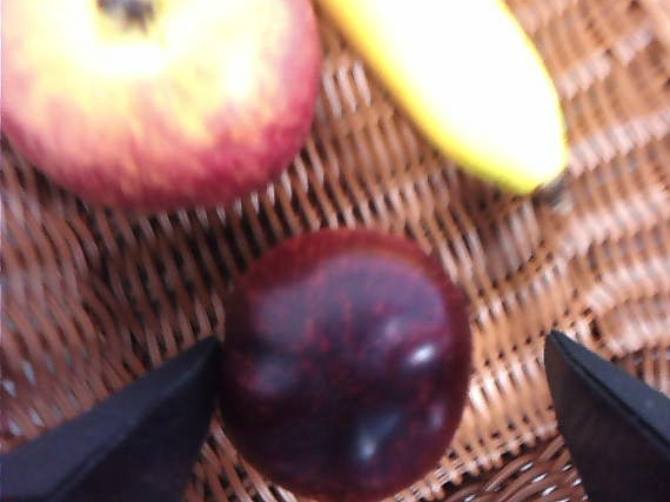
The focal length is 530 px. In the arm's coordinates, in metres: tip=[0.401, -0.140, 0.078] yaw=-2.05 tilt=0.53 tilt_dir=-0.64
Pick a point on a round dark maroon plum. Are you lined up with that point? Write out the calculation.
Round dark maroon plum: pixel (346, 357)
Where the gripper would land: (389, 349)
Offset right in the image ≈ -0.011 m
Offset up in the image ≈ 0.000 m
Image right, in the arm's axes = (cos(yaw), sin(yaw)) = (cos(-2.05), sin(-2.05)) = (-0.461, -0.887)
Image up, in the arm's axes = (-sin(yaw), cos(yaw)) = (0.887, -0.461)
Move = offset right * image right + offset up * image up = -0.011 * (-0.461, -0.887) + 0.000 * (0.887, -0.461) = (0.005, 0.010) m
Goal = tip + move = (0.401, -0.140) + (0.005, 0.010) = (0.406, -0.130) m
Distance to move = sqrt(0.005^2 + 0.010^2) = 0.011 m
Lined up (within 0.02 m)? 0.011 < 0.02, so yes
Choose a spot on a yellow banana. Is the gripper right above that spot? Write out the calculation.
Yellow banana: pixel (414, 2)
Where the gripper would land: (389, 349)
Offset right in the image ≈ 0.005 m
Offset up in the image ≈ 0.085 m
Image right, in the arm's axes = (cos(yaw), sin(yaw)) = (cos(-2.05), sin(-2.05)) = (-0.461, -0.887)
Image up, in the arm's axes = (-sin(yaw), cos(yaw)) = (0.887, -0.461)
Move = offset right * image right + offset up * image up = 0.005 * (-0.461, -0.887) + 0.085 * (0.887, -0.461) = (0.073, -0.044) m
Goal = tip + move = (0.401, -0.140) + (0.073, -0.044) = (0.474, -0.184) m
Distance to move = sqrt(0.073^2 + (-0.044)^2) = 0.085 m
Lined up (within 0.02 m)? 0.085 >= 0.02, so no
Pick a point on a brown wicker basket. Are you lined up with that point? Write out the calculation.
Brown wicker basket: pixel (638, 267)
Where the gripper would land: (389, 349)
Offset right in the image ≈ 0.073 m
Offset up in the image ≈ 0.021 m
Image right, in the arm's axes = (cos(yaw), sin(yaw)) = (cos(-2.05), sin(-2.05)) = (-0.461, -0.887)
Image up, in the arm's axes = (-sin(yaw), cos(yaw)) = (0.887, -0.461)
Move = offset right * image right + offset up * image up = 0.073 * (-0.461, -0.887) + 0.021 * (0.887, -0.461) = (-0.015, -0.074) m
Goal = tip + move = (0.401, -0.140) + (-0.015, -0.074) = (0.386, -0.214) m
Distance to move = sqrt((-0.015)^2 + (-0.074)^2) = 0.076 m
Lined up (within 0.02 m)? 0.076 >= 0.02, so no
